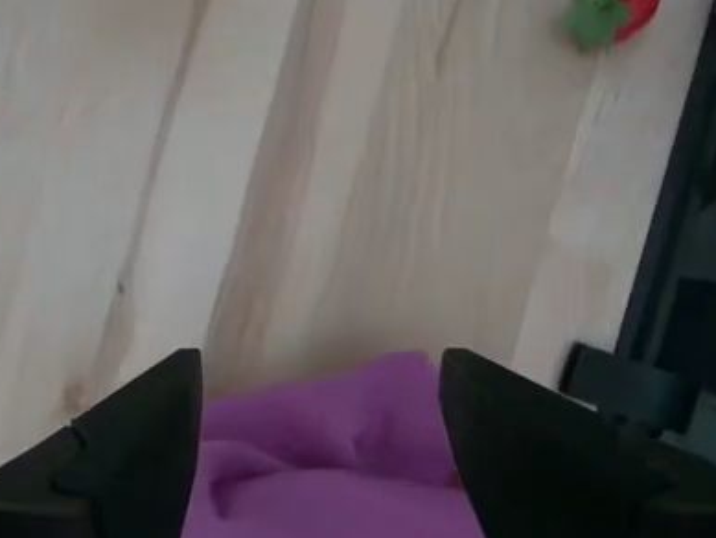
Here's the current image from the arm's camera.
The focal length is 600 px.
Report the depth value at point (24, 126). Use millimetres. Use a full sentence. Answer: In this image, the depth of point (24, 126) is roughly 262 mm.
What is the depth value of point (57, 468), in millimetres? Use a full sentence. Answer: The z-distance from the camera to point (57, 468) is 59 mm.
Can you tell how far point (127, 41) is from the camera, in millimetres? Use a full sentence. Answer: The range from the camera to point (127, 41) is 269 mm.
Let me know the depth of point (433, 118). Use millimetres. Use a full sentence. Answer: From the lens, point (433, 118) is about 286 mm away.
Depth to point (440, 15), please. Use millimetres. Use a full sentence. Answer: The distance from the camera to point (440, 15) is 286 mm.
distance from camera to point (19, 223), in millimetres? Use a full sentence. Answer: The camera sees point (19, 223) at a depth of 261 mm.
